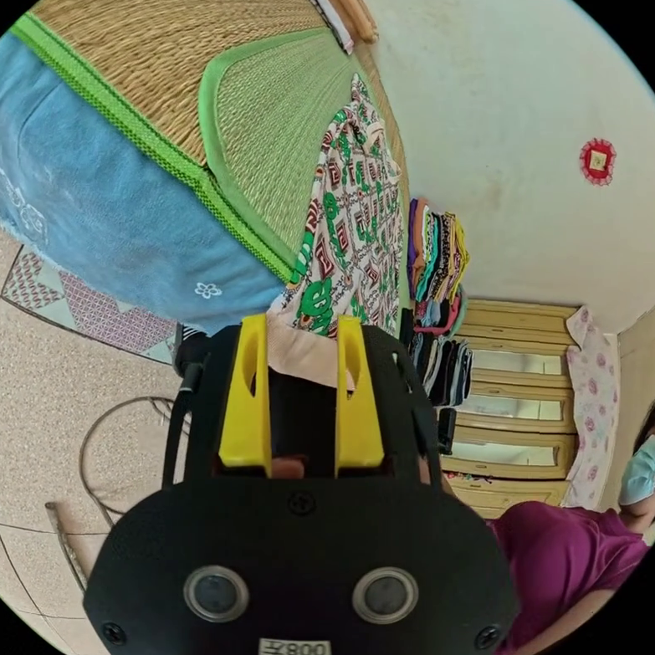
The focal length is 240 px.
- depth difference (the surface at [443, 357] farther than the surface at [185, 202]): 6 ft
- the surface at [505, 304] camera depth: 7 ft
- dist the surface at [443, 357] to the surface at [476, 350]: 2 ft
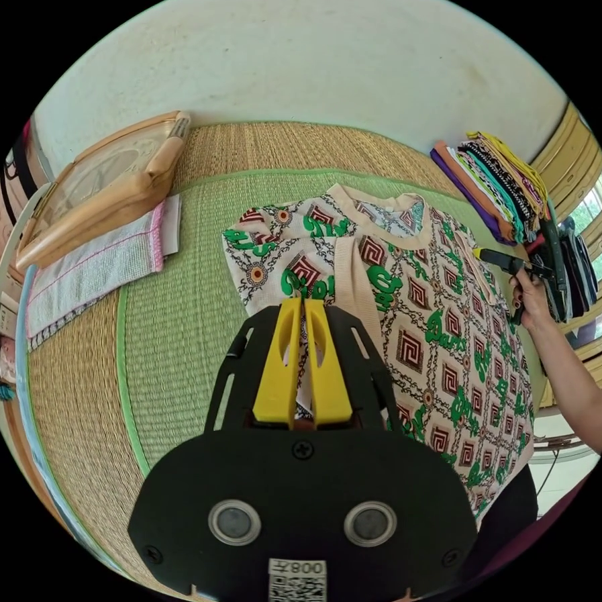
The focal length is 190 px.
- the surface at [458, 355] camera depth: 1 ft
